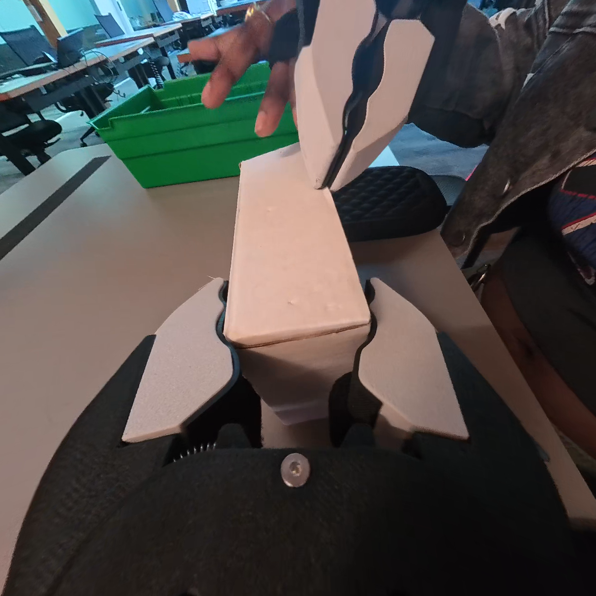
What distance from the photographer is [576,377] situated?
0.174 meters

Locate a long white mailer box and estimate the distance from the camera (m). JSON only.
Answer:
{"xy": [290, 258], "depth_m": 0.104}

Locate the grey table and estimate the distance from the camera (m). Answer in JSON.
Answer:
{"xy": [97, 258], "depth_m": 0.317}

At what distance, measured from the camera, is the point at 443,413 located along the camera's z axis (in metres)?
0.063

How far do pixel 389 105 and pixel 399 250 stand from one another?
0.148 m

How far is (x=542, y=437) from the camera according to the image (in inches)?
5.61

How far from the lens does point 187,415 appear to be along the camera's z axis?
0.063m

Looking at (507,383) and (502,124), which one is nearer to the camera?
(507,383)

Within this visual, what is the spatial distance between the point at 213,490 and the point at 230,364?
0.113 ft

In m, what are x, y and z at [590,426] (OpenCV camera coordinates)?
(0.197, 0.087, 0.168)

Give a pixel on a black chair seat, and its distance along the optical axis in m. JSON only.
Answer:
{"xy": [387, 200], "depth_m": 0.276}

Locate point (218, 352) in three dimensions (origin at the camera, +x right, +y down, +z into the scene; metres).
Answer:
(-0.026, 0.018, 0.081)

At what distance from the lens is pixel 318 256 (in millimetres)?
102

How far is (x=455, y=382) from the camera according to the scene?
71 millimetres

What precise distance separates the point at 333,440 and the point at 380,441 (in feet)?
0.324

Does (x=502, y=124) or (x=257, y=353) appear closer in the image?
(x=257, y=353)

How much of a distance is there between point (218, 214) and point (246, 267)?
0.274 meters

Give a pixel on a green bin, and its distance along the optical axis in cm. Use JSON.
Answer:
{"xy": [180, 135], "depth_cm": 35.2}

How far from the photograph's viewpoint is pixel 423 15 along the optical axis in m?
0.126

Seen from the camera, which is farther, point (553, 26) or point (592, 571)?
point (553, 26)

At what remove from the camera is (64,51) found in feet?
6.027
